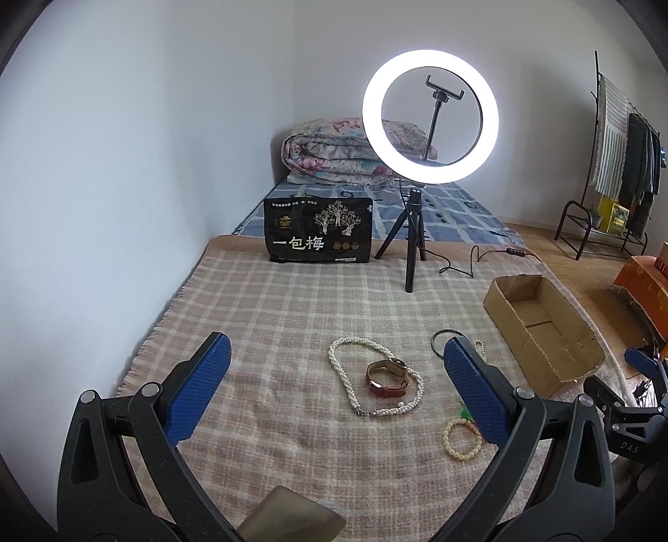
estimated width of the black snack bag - 14.3 centimetres
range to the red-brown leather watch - 33.4 centimetres
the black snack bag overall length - 23.5 centimetres
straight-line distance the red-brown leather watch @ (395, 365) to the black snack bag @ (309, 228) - 33.9 centimetres
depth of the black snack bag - 55.2 centimetres
